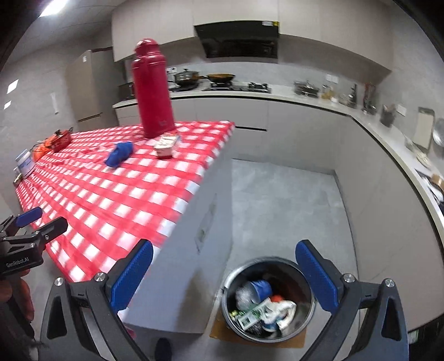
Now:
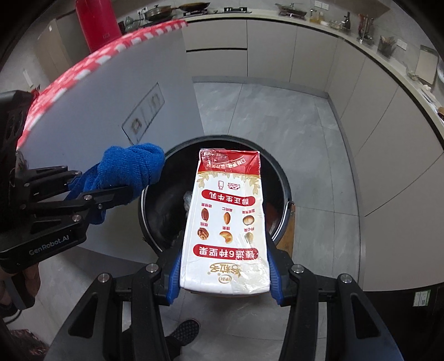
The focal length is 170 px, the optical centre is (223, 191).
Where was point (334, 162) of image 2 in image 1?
[339, 238]
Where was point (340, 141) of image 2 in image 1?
[344, 217]
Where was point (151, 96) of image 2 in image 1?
[210, 207]
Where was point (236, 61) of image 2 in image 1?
[255, 140]
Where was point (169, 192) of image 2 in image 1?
[232, 290]
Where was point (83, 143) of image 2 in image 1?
[177, 260]
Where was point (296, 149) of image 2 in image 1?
[306, 230]
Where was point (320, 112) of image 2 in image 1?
[327, 190]
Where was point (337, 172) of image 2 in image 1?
[341, 247]
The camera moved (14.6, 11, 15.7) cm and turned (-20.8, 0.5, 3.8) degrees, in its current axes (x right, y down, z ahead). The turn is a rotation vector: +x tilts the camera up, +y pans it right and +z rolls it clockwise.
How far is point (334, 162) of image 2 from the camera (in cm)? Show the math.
In image 1: (339, 238)
Lens distortion: too large to triangulate
Depth by eye ≈ 104.3 cm
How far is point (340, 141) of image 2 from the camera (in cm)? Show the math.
In image 1: (344, 217)
Lens distortion: too large to triangulate
Depth by eye ≈ 112.8 cm
